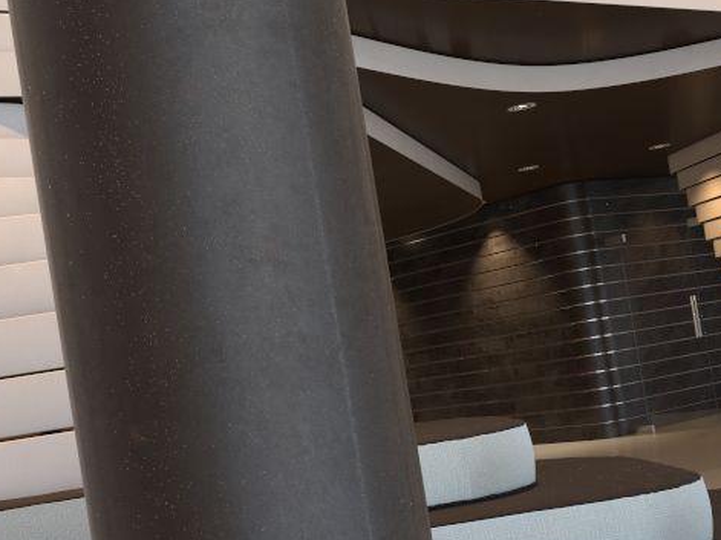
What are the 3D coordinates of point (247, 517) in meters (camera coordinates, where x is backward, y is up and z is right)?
(-1.31, -0.24, -0.11)

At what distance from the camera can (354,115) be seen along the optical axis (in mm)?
1468

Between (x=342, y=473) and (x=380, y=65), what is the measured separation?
247 inches

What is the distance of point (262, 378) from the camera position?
1328mm

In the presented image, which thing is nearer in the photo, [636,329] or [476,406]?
[636,329]

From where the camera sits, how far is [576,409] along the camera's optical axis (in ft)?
47.2

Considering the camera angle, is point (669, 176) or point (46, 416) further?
point (669, 176)

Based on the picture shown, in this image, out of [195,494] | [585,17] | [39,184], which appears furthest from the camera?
[585,17]

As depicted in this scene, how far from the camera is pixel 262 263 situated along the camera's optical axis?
1.34m

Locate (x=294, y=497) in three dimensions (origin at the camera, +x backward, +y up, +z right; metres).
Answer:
(-1.32, -0.23, -0.06)

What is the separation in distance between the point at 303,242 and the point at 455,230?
14.2 meters

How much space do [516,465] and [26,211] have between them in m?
2.09

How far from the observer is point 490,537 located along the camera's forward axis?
10.4 feet

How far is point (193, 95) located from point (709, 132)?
11.5 meters

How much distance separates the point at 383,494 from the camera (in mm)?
1380

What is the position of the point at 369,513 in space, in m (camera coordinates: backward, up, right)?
(-1.36, -0.25, 0.01)

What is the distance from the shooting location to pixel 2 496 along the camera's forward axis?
3.71 meters

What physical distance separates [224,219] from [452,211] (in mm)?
12371

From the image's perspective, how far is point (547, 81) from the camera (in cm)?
896

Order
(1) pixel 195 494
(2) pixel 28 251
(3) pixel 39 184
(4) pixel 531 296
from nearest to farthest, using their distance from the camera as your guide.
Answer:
(1) pixel 195 494, (3) pixel 39 184, (2) pixel 28 251, (4) pixel 531 296

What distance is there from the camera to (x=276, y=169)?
136 centimetres

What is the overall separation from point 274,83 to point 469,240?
46.1 ft

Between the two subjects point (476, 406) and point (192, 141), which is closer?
point (192, 141)
